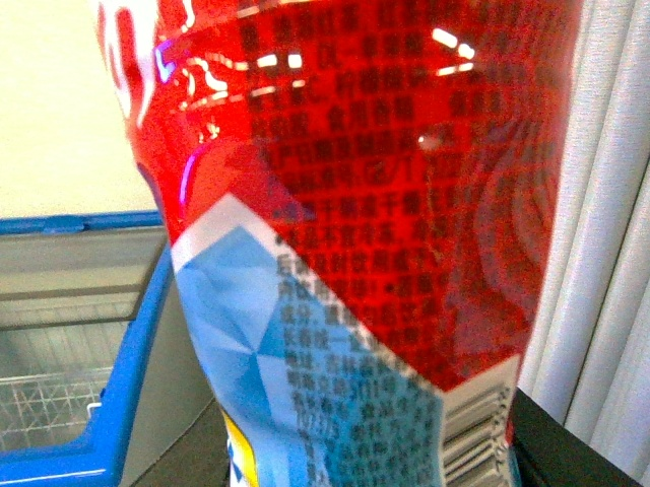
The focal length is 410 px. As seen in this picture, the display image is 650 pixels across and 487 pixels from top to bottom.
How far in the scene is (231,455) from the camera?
6.2cm

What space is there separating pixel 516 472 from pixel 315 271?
1.90 inches

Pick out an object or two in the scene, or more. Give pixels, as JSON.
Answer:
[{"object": "drink", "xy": [386, 203]}]

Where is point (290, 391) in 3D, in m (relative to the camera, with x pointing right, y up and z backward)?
(-0.005, -0.021, -0.060)

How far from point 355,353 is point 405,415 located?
13mm

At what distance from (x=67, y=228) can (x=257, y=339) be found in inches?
36.58

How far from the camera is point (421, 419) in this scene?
61 mm

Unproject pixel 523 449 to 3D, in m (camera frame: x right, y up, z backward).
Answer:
(0.032, -0.033, -0.065)

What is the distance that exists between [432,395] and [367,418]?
1.1 cm

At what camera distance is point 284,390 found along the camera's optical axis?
0.199 ft

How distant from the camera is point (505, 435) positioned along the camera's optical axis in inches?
2.68

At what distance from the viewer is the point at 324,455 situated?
61mm

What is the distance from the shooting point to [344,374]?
59 mm

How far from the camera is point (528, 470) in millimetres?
63

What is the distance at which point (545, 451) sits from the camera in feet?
0.208
